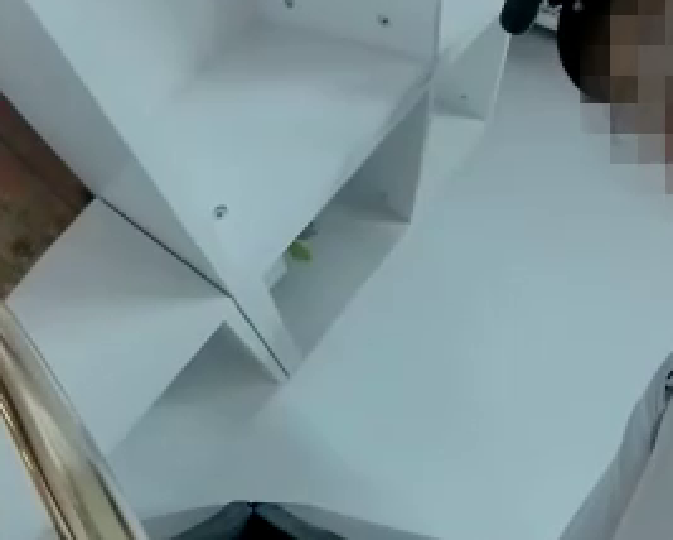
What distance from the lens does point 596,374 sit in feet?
2.265

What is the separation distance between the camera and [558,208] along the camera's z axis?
2.759 ft

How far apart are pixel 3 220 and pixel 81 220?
12.4 cm

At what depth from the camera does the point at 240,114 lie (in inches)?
14.97

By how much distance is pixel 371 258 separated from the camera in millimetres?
623

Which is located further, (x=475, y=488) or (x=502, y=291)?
(x=502, y=291)

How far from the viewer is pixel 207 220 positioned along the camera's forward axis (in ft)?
0.770

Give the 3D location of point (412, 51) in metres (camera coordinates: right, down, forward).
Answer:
(0.088, -0.235, 0.396)

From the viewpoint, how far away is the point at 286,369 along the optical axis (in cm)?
51.3

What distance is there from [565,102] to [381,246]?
0.848m

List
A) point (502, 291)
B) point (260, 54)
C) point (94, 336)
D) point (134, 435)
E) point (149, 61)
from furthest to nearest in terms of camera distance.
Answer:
point (502, 291)
point (134, 435)
point (260, 54)
point (149, 61)
point (94, 336)

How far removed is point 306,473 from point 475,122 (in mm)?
715

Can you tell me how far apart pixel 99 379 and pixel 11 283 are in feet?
0.904

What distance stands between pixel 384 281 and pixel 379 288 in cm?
1.7

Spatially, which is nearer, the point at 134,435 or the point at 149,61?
the point at 149,61

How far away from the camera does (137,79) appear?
36.2cm

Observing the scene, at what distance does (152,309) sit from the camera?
11.67 inches

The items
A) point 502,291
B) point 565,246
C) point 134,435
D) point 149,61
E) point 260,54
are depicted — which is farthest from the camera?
point 565,246

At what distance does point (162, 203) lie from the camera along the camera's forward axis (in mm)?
200

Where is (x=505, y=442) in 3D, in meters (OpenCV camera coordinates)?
(0.299, 0.285, 0.607)

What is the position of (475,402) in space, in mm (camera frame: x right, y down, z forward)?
(237, 214, 612)

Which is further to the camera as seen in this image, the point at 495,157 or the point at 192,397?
the point at 495,157

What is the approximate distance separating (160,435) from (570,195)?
99.3 centimetres
